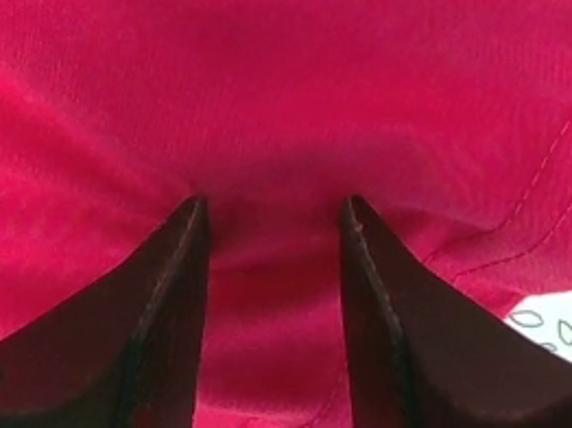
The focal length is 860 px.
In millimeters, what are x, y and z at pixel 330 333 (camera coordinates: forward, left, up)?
(165, -8, -22)

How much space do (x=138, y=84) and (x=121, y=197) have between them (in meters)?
0.022

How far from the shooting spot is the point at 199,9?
0.130 m

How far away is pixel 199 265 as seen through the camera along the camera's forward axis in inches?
4.99

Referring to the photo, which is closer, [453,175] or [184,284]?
[184,284]

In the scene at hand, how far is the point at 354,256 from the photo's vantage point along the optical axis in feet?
0.391

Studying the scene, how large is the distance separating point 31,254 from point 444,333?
0.291 feet

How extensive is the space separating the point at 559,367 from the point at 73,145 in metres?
0.091

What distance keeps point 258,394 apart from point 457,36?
0.081 meters

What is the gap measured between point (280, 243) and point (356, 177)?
0.065 ft

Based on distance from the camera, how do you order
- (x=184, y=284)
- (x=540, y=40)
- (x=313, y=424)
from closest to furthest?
1. (x=184, y=284)
2. (x=540, y=40)
3. (x=313, y=424)

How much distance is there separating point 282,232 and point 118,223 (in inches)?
1.13

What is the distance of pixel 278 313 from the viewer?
0.161m

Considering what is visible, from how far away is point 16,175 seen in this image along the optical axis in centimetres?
14.5

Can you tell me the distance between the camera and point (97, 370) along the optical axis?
77 millimetres

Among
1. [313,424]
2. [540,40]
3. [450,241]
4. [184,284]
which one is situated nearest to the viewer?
[184,284]

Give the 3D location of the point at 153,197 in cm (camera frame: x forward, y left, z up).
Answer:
(14.8, 2.3, 0.3)

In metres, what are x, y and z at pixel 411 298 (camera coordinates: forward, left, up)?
(0.099, -0.014, -0.009)

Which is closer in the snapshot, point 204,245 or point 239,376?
point 204,245

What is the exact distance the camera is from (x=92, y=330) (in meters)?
0.089

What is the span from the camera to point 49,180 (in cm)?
14.6

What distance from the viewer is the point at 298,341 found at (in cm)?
16.6

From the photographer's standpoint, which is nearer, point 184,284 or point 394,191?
point 184,284
